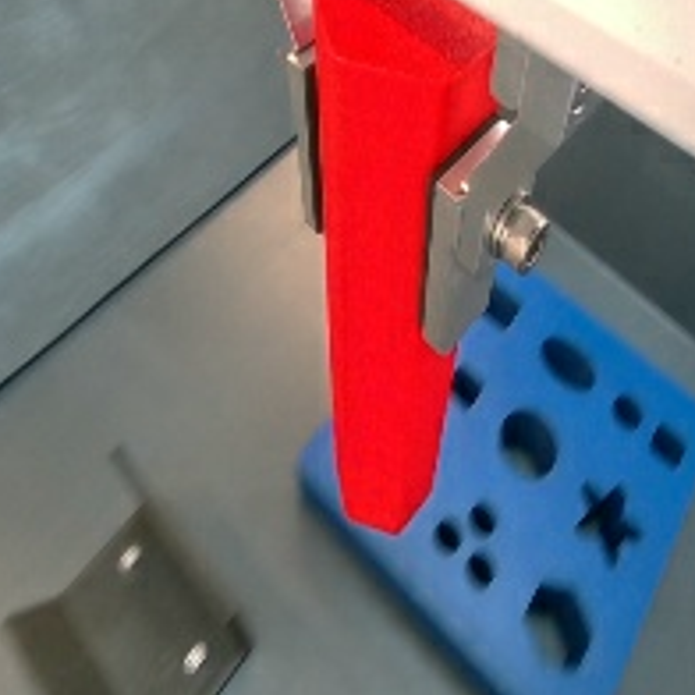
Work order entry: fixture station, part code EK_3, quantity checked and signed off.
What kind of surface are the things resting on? They are on a plain, smooth grey surface.
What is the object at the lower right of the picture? A blue board with shaped holes
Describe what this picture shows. A metal gripper holds a long red peg upright near a blue board with shaped cutouts, with a dark metal bracket off to the lower left.
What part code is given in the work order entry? The part code given is EK_3.
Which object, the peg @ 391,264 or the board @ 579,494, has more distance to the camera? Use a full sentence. Between the peg @ 391,264 and the board @ 579,494, the object deeper in the scene is the board.
